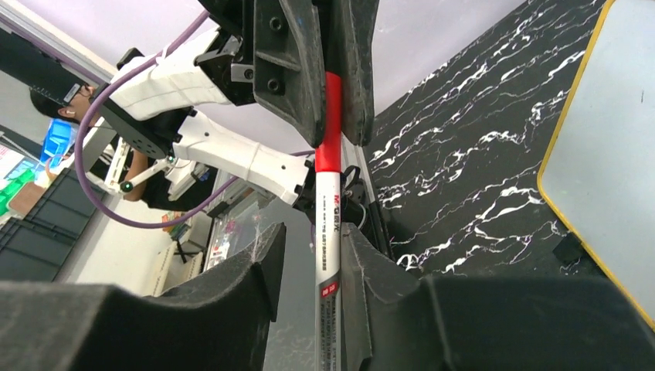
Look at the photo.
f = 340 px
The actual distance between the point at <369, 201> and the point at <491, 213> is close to 22 centimetres.
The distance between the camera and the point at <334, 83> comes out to 14 centimetres.
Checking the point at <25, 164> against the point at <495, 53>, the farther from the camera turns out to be the point at <25, 164>.
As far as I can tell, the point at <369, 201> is 61 centimetres from the camera.
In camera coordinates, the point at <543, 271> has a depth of 36 centimetres.
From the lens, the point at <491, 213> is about 43 centimetres away.
